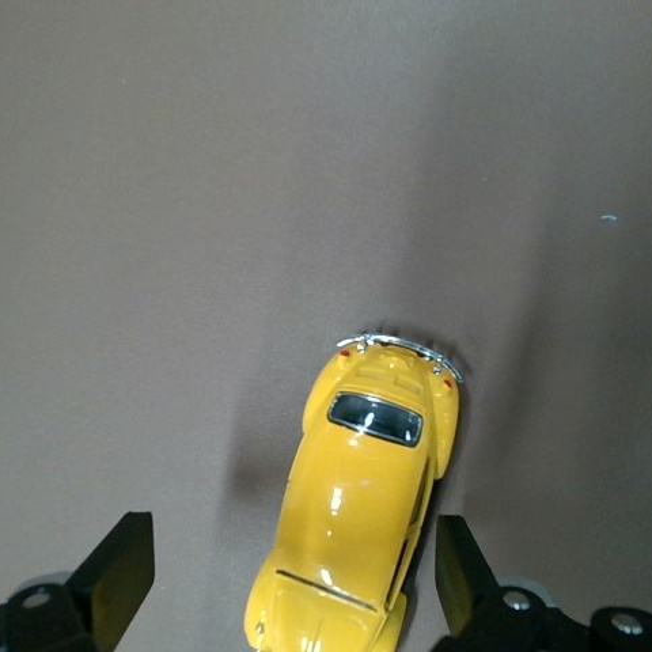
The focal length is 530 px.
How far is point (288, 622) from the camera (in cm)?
13.9
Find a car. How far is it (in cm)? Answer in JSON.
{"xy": [381, 410], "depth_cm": 14.1}
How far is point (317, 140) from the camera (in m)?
0.180
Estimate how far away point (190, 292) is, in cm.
18.7
